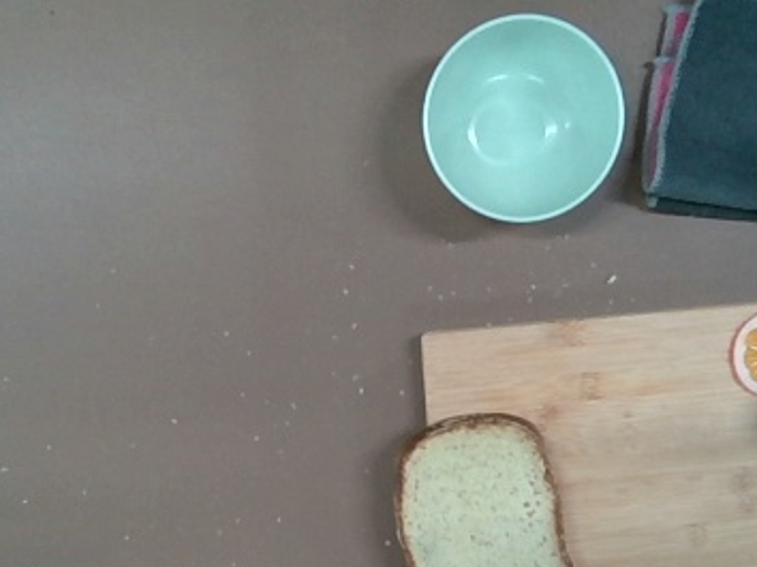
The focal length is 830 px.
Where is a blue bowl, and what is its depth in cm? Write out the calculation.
Position in the image: (522, 99)
Opposite edges: (523, 16), (523, 221)
Size in the image = 221 - 16 = 205 px
True size ≈ 12.0 cm
Distance = focal length · true size / size in the image = 830 · 12.0 / 205 = 48.6 cm
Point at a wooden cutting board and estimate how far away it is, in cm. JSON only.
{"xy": [655, 435], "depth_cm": 56.1}
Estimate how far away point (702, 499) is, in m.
0.57
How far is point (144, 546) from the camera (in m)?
0.59
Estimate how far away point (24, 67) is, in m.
0.54
